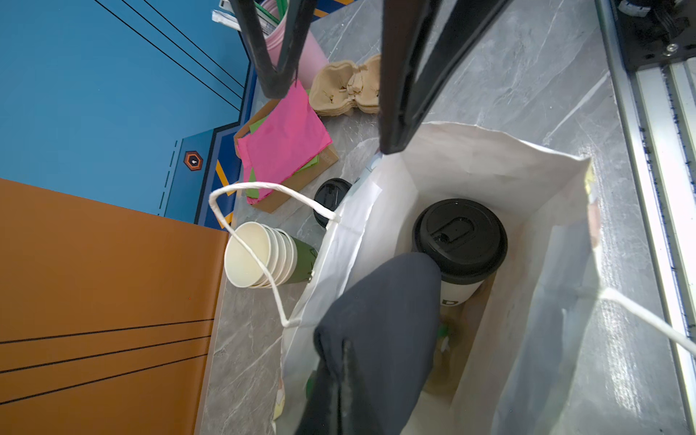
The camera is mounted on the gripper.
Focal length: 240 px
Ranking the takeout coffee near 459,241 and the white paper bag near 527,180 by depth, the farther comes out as the takeout coffee.
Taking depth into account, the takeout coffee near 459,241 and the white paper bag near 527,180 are three inches apart.
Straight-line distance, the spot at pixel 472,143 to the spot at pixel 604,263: eleven inches.
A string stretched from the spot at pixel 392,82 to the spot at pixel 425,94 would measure one inch.
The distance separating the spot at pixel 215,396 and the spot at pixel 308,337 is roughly nineteen inches.
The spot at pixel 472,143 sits six inches from the camera.
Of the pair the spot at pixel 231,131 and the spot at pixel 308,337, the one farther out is the spot at pixel 231,131.
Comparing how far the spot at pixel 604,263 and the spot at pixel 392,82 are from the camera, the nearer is the spot at pixel 392,82.
